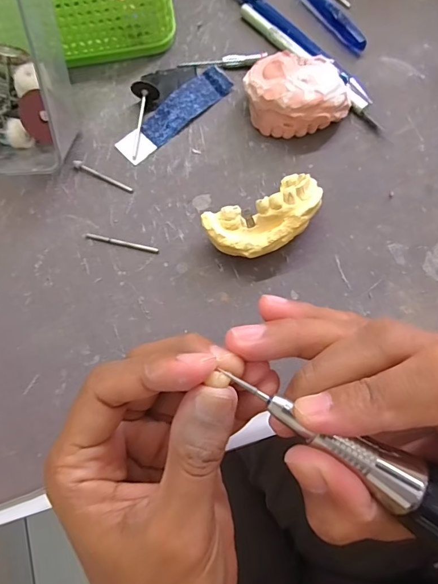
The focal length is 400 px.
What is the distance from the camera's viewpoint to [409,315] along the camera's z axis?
0.715 feet

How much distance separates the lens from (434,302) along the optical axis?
220 mm

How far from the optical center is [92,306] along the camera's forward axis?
22.4cm

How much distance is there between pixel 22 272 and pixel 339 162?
0.201 meters

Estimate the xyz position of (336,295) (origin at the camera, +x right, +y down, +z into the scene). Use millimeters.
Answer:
(66, 2, 223)

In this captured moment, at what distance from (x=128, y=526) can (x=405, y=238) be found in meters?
0.205

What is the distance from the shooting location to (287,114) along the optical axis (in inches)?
9.27

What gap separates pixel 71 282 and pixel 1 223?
0.195 feet

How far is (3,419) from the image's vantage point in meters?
0.205

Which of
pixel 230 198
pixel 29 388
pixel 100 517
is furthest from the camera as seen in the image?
pixel 230 198

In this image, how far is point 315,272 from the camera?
228mm

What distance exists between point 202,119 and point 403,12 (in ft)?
0.546

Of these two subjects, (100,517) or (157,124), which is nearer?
(100,517)

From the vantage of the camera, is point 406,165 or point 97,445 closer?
point 97,445

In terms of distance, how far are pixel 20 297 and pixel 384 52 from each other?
28.4 cm

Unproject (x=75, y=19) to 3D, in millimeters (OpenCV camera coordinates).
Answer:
(-87, -165, 252)

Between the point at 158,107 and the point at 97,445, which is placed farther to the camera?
the point at 158,107

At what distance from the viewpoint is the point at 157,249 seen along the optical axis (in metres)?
0.234

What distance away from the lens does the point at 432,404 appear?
0.106m

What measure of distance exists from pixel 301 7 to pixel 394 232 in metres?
0.183

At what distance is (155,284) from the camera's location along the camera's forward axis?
227 millimetres

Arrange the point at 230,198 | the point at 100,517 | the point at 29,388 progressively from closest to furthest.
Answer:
1. the point at 100,517
2. the point at 29,388
3. the point at 230,198

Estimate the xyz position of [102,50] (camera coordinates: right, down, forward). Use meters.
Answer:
(-0.077, -0.159, 0.273)
